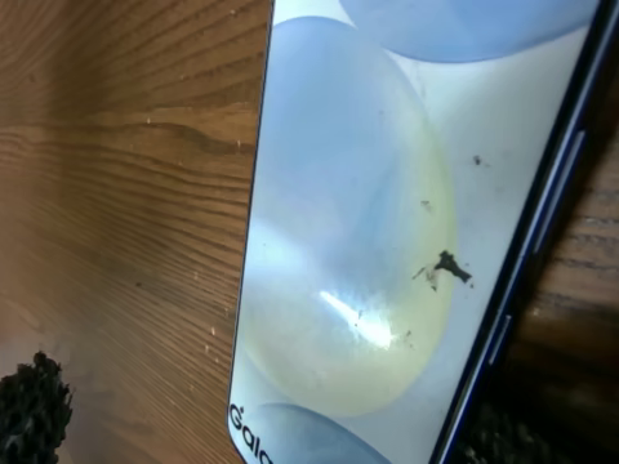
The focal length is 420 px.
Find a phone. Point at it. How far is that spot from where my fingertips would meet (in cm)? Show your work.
Where the fingertips would meet: at (261, 383), depth ≈ 9.5 cm
Phone: at (422, 141), depth ≈ 8.3 cm
Forward = object depth - fingertip depth = 8.3 - 9.5 = -1.2 cm
Right of the fingertips ≈ 3.2 cm
Down from the fingertips ≈ -5.3 cm
Straight-line distance = √(forward² + right² + down²) = √((-1.2)² + 3.2² + (-5.3)²) = 6.3 cm
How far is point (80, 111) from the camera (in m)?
0.216
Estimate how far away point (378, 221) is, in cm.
9.4
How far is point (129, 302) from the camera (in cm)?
21.6
